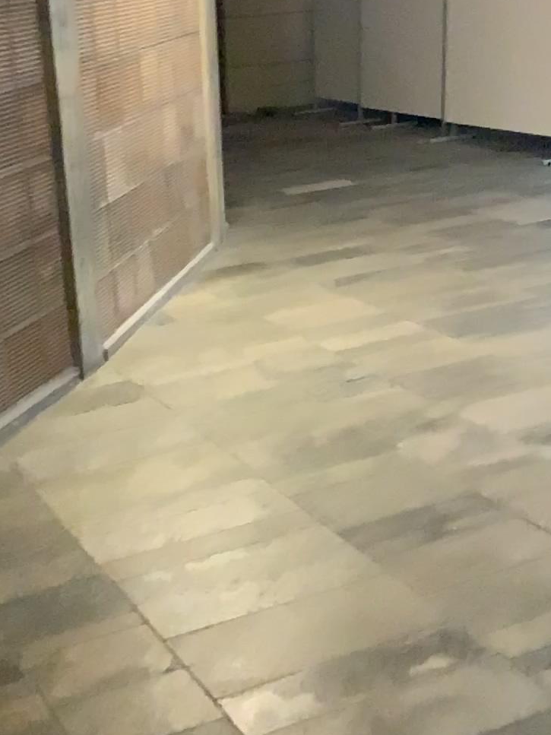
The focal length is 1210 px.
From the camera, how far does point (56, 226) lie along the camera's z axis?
4.11 meters

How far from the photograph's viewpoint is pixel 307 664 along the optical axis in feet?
8.45

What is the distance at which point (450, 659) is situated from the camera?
8.49 feet

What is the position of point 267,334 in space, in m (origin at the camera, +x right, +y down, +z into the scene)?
(-0.03, -0.13, 4.69)

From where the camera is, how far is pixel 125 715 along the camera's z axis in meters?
2.42

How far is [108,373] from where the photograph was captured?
433 centimetres

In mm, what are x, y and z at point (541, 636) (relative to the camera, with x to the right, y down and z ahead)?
(570, 579, 2659)

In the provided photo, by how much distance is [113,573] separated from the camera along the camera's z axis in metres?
2.97

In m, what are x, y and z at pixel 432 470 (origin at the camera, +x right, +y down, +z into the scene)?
(0.45, 0.29, 3.49)

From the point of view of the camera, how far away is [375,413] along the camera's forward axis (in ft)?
12.8

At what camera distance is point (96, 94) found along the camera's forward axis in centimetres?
445

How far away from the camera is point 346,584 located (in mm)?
2892
